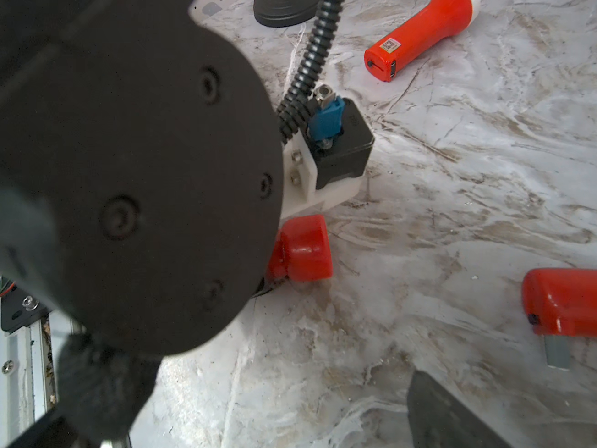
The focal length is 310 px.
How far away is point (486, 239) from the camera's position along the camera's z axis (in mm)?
253

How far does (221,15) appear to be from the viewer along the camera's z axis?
0.48 m

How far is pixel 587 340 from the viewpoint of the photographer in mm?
216

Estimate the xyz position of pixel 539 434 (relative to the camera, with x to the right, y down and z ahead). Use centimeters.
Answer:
(13.2, 10.9, 19.6)

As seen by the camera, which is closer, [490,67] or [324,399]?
[324,399]

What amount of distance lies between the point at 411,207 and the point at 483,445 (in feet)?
0.70

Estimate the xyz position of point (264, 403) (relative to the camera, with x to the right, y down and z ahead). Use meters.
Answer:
(-0.025, 0.115, 0.214)

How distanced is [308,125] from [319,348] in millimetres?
150

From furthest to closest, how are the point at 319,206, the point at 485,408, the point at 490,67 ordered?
the point at 490,67
the point at 485,408
the point at 319,206

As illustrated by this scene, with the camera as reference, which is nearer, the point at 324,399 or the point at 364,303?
the point at 324,399

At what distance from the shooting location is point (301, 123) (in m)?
0.14

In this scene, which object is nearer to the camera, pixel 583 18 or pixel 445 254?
pixel 445 254

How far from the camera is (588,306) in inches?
7.63

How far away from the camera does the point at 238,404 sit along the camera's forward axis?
0.706 feet

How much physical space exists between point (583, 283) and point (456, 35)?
0.29 meters

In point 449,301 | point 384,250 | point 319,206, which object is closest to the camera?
point 319,206

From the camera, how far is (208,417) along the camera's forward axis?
0.21 meters

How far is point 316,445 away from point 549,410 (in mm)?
135

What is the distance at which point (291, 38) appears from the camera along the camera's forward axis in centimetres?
42.0

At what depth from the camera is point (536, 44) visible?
347mm

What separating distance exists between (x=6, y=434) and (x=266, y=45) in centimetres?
47.1

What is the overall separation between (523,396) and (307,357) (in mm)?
127

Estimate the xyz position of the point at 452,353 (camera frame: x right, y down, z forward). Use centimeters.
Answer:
(9.8, 7.8, 21.8)
